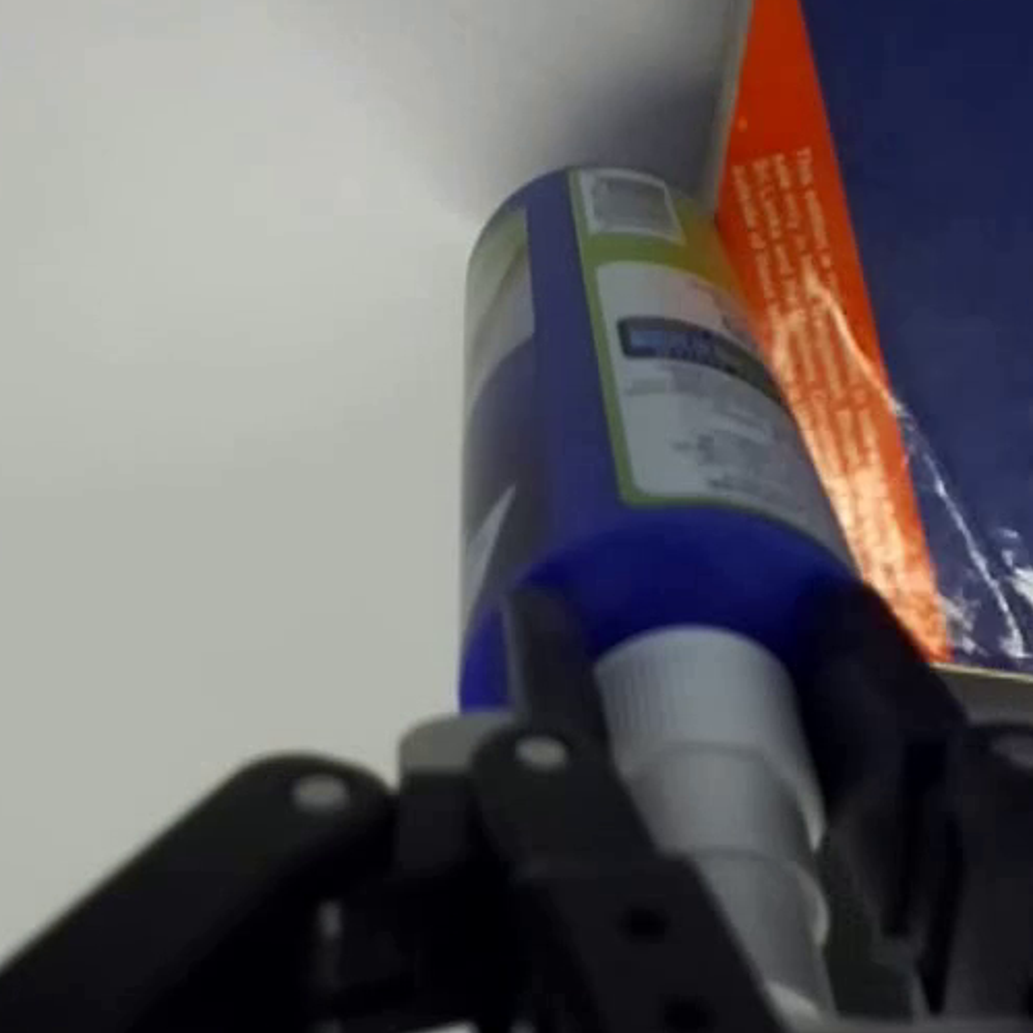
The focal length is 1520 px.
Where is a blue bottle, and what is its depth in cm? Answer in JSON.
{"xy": [642, 489], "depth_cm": 17.9}
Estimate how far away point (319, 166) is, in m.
0.35
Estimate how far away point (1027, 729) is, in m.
0.13
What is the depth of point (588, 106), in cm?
33.8
